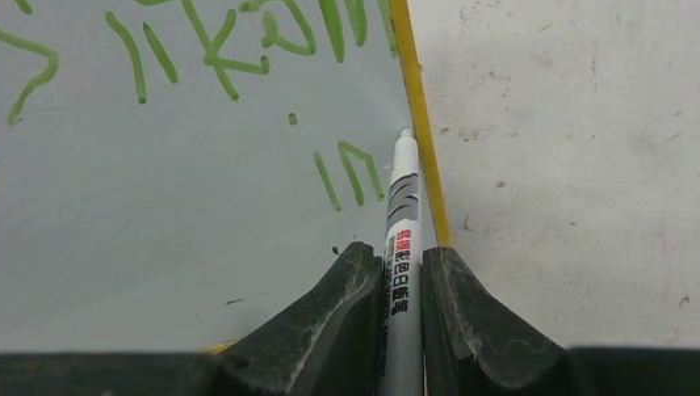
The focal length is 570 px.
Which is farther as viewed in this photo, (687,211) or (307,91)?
(687,211)

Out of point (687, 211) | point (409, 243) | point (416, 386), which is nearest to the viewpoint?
point (416, 386)

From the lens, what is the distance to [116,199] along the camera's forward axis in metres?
0.210

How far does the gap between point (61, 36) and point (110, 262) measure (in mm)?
90

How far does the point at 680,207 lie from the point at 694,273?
0.116 ft

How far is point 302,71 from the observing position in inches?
7.24

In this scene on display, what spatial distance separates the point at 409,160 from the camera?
17.6 cm

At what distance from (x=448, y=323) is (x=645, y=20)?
1.061 feet

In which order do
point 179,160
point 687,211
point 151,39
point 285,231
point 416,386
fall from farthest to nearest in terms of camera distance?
point 687,211 > point 285,231 > point 179,160 > point 151,39 > point 416,386

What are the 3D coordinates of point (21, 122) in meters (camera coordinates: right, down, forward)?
(-0.103, -0.024, 0.191)

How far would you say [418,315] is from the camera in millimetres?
116

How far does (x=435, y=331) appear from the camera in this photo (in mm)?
93

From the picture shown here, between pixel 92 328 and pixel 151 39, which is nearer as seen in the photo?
pixel 151 39

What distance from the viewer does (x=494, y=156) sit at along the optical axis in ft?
1.007

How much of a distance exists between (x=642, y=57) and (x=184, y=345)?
0.294 meters

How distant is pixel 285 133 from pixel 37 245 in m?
0.103

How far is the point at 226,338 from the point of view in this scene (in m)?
0.261

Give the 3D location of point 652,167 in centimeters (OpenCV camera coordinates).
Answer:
(16.1, -1.6, 28.7)

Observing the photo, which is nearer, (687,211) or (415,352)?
(415,352)

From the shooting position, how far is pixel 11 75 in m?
0.181

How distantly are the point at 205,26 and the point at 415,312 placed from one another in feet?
0.362

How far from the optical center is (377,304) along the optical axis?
0.115m

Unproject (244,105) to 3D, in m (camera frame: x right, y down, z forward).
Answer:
(-0.034, -0.030, 0.191)
